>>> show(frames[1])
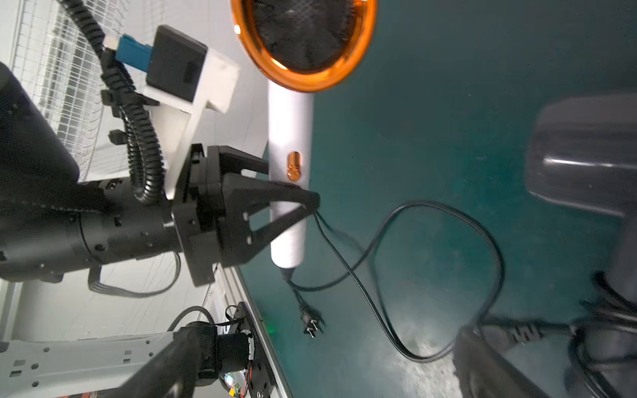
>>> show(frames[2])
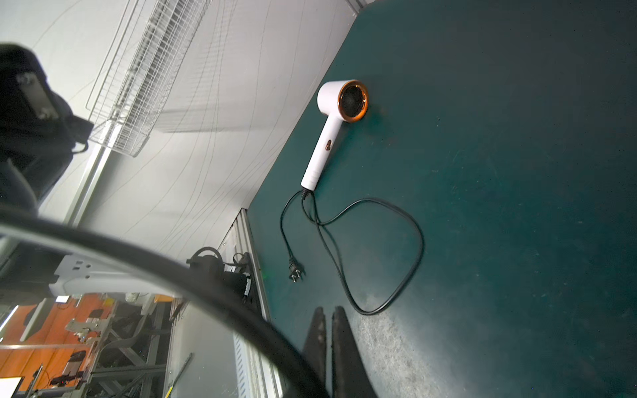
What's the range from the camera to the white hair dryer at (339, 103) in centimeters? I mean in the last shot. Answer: 45.2 cm from the camera.
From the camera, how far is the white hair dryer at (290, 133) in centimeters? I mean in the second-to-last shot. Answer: Approximately 19.6 cm.
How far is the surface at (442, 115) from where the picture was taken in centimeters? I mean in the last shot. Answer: I'd estimate 34.8 cm.
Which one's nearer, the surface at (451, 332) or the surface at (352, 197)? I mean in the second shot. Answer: It's the surface at (451, 332).
